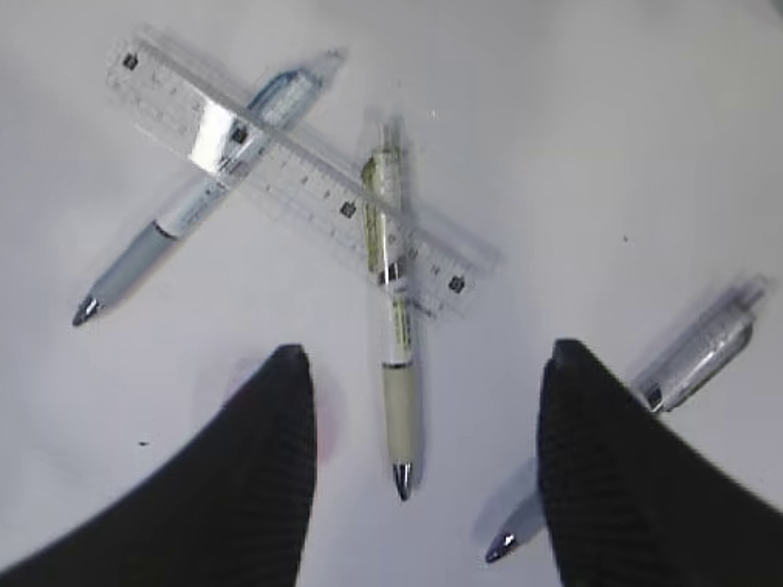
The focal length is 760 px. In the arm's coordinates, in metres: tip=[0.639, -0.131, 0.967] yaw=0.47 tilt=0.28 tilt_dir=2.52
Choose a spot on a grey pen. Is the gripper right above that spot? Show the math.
Grey pen: pixel (721, 333)
Spot straight below the gripper: (472, 189)
Offset right in the image: about 0.093 m
Offset up in the image: about -0.049 m
Image right, in the arm's axes = (cos(yaw), sin(yaw)) = (cos(0.47), sin(0.47)) = (0.892, 0.453)
Image up, in the arm's axes = (-sin(yaw), cos(yaw)) = (-0.453, 0.892)
Move = offset right * image right + offset up * image up = 0.093 * (0.892, 0.453) + (-0.049) * (-0.453, 0.892) = (0.105, -0.002) m
Target = tip + move = (0.639, -0.131) + (0.105, -0.002) = (0.744, -0.133) m
Length of the move = sqrt(0.105^2 + (-0.002)^2) = 0.105 m
Lined up (within 0.02 m)? 0.105 >= 0.02, so no
